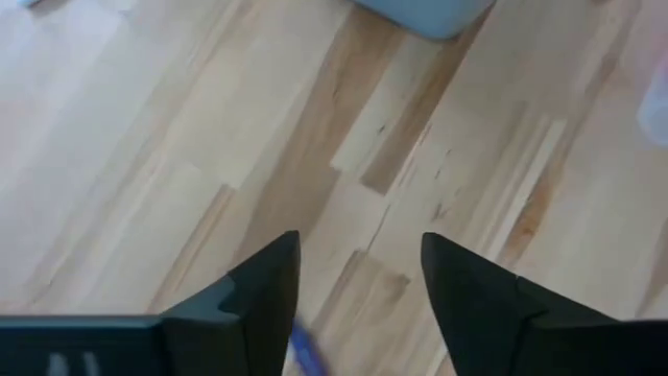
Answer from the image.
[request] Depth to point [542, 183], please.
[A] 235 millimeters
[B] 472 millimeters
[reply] [A] 235 millimeters
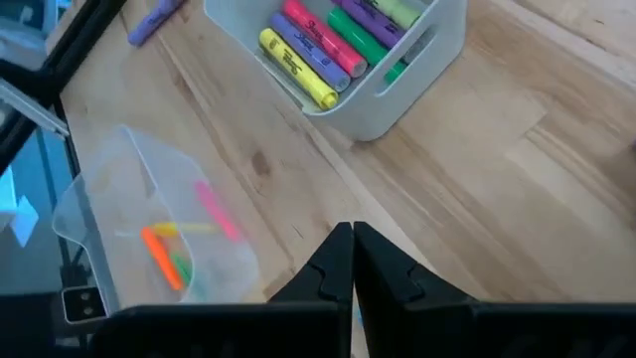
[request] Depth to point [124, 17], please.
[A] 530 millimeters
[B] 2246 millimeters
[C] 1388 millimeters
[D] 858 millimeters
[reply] [A] 530 millimeters
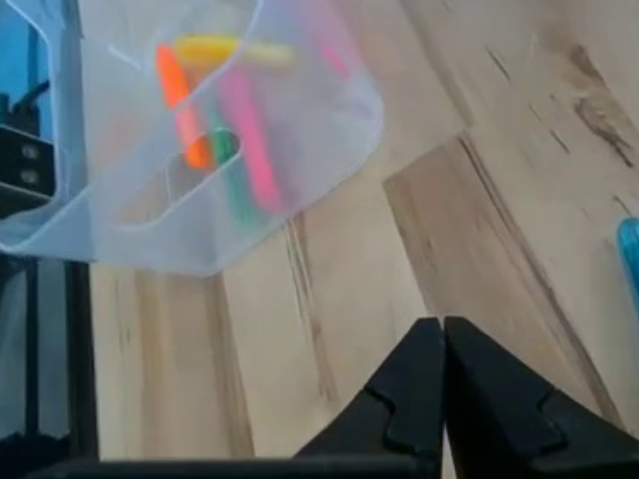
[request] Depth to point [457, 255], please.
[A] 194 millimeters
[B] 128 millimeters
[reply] [A] 194 millimeters
